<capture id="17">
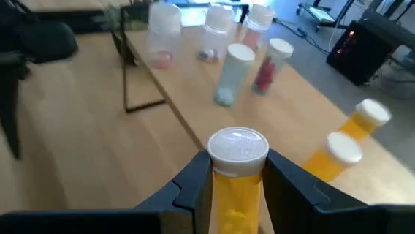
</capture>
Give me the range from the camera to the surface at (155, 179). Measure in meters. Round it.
0.33 m
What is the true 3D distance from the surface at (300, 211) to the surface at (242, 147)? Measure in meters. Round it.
0.04 m
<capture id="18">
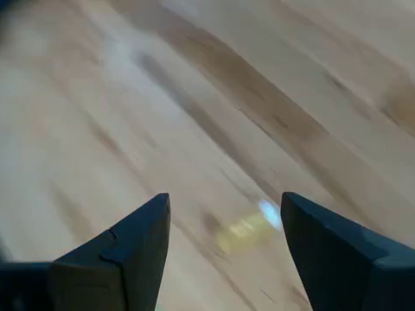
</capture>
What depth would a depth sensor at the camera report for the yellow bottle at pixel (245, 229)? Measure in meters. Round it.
0.29 m
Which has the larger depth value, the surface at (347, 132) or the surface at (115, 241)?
The surface at (347, 132)
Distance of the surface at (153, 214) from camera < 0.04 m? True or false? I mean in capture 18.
False
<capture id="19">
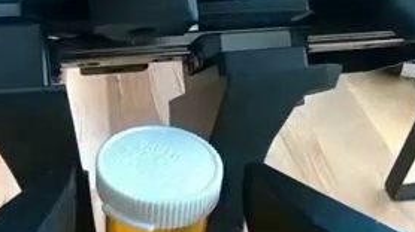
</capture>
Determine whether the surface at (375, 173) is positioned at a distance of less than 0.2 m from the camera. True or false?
False
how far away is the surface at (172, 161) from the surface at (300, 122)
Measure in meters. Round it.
0.27 m
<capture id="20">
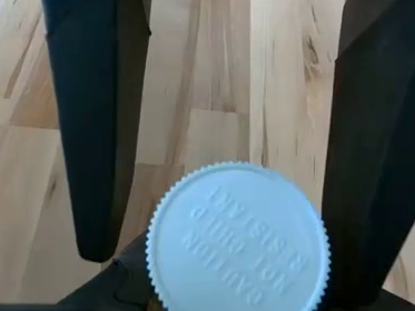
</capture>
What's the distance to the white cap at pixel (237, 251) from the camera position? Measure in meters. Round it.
0.06 m
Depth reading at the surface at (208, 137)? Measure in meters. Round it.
0.26 m
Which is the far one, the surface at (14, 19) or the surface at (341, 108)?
The surface at (14, 19)
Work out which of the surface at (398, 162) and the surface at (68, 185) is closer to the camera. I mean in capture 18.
The surface at (398, 162)
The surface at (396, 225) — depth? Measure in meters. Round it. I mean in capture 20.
0.06 m
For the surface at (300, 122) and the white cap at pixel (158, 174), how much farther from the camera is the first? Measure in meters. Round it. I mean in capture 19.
0.27 m
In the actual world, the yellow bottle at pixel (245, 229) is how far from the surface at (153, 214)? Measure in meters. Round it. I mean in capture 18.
0.22 m
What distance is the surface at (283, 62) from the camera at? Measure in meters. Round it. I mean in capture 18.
0.30 m
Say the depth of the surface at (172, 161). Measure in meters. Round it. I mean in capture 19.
0.10 m
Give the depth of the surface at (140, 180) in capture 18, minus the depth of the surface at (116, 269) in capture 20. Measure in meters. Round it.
0.26 m
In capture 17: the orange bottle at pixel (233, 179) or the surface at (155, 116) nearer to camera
The orange bottle at pixel (233, 179)
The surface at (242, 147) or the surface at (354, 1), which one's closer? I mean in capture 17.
The surface at (242, 147)
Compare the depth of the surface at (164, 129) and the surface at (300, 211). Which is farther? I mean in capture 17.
The surface at (164, 129)
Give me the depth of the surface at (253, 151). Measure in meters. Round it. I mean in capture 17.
0.10 m
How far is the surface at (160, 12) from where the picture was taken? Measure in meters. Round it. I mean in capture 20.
0.31 m
